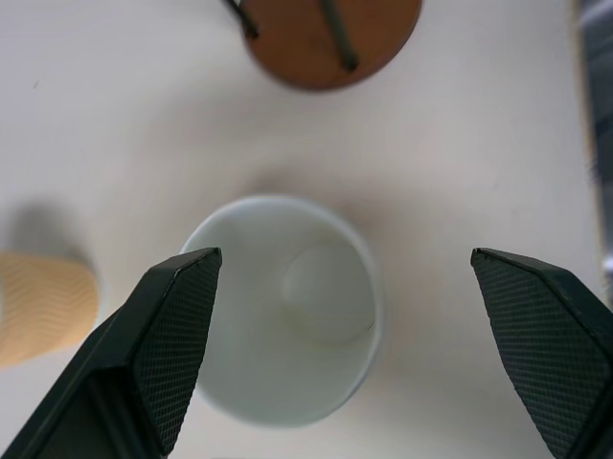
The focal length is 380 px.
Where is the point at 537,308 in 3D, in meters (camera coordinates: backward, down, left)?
(-0.075, 0.015, -0.047)

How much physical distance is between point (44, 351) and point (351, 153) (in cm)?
20.9

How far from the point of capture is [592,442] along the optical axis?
0.06 meters

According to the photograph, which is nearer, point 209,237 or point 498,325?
point 498,325

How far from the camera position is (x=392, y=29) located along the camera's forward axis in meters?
0.20

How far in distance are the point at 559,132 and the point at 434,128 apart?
6.0 cm

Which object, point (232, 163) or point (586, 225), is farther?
point (232, 163)

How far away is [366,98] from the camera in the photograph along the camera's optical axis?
0.21m

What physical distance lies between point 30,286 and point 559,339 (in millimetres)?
229

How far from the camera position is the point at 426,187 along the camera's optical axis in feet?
0.66

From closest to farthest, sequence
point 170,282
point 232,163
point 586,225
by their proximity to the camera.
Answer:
point 170,282 → point 586,225 → point 232,163

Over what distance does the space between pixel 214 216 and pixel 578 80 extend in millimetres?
187

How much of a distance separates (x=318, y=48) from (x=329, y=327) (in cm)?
15.8

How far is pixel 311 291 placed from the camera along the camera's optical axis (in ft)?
0.67

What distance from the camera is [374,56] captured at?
206 mm

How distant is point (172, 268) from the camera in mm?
78

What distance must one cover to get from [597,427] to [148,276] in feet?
0.28

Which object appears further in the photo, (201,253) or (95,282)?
(95,282)

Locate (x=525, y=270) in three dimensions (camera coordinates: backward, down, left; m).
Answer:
(-0.080, 0.008, -0.047)

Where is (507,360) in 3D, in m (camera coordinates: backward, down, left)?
(-0.088, 0.031, -0.047)

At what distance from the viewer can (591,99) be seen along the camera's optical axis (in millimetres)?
181

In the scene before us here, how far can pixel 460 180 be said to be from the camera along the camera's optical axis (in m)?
0.20

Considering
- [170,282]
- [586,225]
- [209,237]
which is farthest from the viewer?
[586,225]
